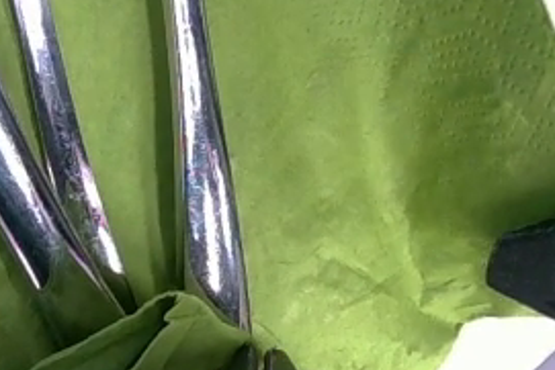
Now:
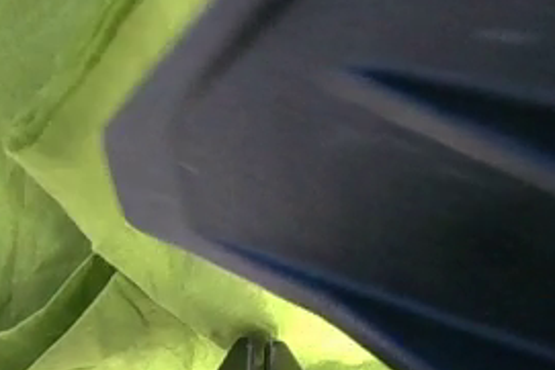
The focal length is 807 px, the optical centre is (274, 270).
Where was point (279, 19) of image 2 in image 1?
moved
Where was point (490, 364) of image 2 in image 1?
moved
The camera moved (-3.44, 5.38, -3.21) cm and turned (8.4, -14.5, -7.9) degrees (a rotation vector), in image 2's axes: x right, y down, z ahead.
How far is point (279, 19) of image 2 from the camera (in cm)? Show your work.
In image 1: it moved, so can't triangulate
Estimated depth ≈ 5.6 cm
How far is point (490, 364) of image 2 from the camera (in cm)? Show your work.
In image 1: it moved, so can't triangulate
Estimated depth ≈ 6.4 cm
